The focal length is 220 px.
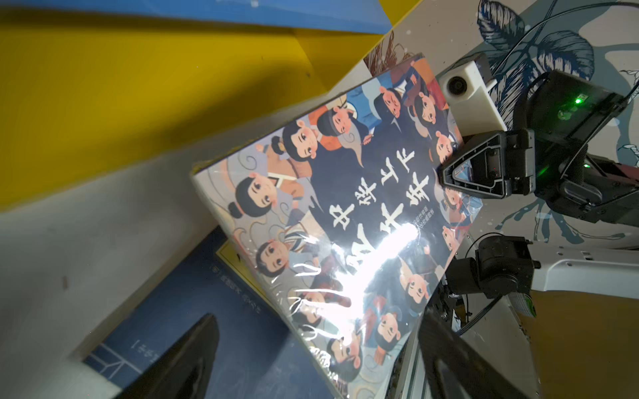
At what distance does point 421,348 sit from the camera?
94 millimetres

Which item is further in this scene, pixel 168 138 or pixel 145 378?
pixel 168 138

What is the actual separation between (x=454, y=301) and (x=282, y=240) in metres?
0.480

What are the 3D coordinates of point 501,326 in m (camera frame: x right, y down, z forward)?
(0.502, 0.339, 0.615)

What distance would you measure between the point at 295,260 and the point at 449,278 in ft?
1.435

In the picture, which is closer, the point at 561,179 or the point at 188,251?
the point at 188,251

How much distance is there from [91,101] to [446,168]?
292 mm

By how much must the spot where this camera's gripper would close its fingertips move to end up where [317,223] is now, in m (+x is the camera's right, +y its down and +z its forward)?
(0.000, -0.035, 0.038)

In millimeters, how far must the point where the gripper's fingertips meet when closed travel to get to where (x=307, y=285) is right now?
29

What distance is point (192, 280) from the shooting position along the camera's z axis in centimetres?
17.0

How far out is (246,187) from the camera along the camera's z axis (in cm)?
11.6

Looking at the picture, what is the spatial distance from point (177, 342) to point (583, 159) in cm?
40.9

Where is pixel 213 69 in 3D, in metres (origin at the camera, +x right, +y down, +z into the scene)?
(-0.117, -0.130, 0.250)

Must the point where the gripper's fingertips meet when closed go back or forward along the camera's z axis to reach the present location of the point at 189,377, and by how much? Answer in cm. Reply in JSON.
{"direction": "back", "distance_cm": 1.7}

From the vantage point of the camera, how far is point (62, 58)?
16.2 cm

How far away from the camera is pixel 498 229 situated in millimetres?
676

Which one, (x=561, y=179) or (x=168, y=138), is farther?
(x=561, y=179)

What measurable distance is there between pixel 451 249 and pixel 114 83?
12.41 inches

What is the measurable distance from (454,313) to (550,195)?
0.276 m

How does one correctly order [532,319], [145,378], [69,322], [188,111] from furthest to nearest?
[532,319] > [188,111] > [69,322] > [145,378]

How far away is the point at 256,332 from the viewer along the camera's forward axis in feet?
0.616

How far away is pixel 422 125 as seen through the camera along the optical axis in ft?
0.675

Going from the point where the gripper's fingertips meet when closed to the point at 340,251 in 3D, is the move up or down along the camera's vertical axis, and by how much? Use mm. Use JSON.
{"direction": "up", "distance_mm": 18}

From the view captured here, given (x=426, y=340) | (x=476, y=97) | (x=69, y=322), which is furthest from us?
(x=476, y=97)

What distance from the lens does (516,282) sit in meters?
0.364

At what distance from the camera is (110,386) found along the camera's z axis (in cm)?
13.5

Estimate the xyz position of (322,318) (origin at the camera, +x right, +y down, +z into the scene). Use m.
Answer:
(0.002, 0.064, 0.124)
